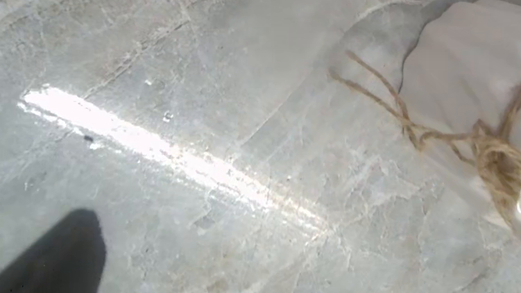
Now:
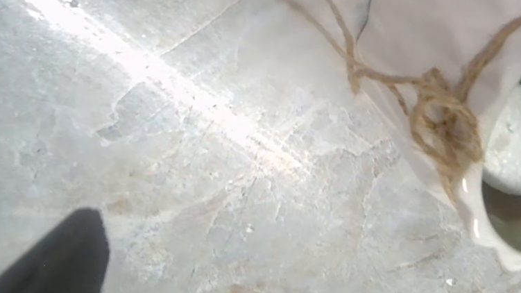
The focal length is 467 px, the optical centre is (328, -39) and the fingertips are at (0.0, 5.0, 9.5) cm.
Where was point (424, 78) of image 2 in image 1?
[474, 130]
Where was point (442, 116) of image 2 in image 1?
[493, 157]
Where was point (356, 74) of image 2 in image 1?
[421, 137]
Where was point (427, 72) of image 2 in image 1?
[475, 124]
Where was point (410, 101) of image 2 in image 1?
[465, 151]
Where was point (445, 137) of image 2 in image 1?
[499, 173]
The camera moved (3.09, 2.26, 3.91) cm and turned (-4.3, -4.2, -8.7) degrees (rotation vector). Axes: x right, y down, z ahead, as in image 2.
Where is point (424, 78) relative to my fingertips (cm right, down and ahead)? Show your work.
In image 1: (474, 130)
Lens distortion: small
Corrected for the turn = (474, 130) rotated by (4.3, 4.2, 8.7) degrees = (483, 117)
Parallax in x = 483 − 424 = 59 px
Pixels from centre = 483 − 328 = 155 px
Depth = (focal length × move right − pixels from centre × move ahead) ÷ parallax = (467 × 3.09 − 155 × 3.91) ÷ 59 = (1443.03 − 606.05) ÷ 59 = 836.98 ÷ 59 = 14.2 cm
Right of the camera ≈ 2.9 cm
Down from the camera ≈ 3.3 cm
From the fingertips = (right, down, depth) − fingertips = (2.9, 3.3, 14.2) − (0.0, 5.0, 9.5) = (2.9, -1.7, 4.7) cm
Between the fingers? no
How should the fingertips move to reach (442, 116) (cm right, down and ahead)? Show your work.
In image 1: (493, 157)
Lens distortion: small
Corrected for the turn = (493, 157) rotated by (4.3, 4.2, 8.7) degrees = (498, 146)
Parallax in x = 498 − 442 = 56 px
Pixels from centre = 498 − 328 = 170 px
Depth = (focal length × move right − pixels from centre × move ahead) ÷ parallax = (467 × 3.09 − 170 × 3.91) ÷ 56 = (1443.03 − 664.7) ÷ 56 = 778.33 ÷ 56 = 13.9 cm
Right of the camera ≈ 3.4 cm
Down from the camera ≈ 4.3 cm
From the fingertips = (right, down, depth) − fingertips = (3.4, 4.3, 13.9) − (0.0, 5.0, 9.5) = (3.4, -0.7, 4.4) cm
Between the fingers? no
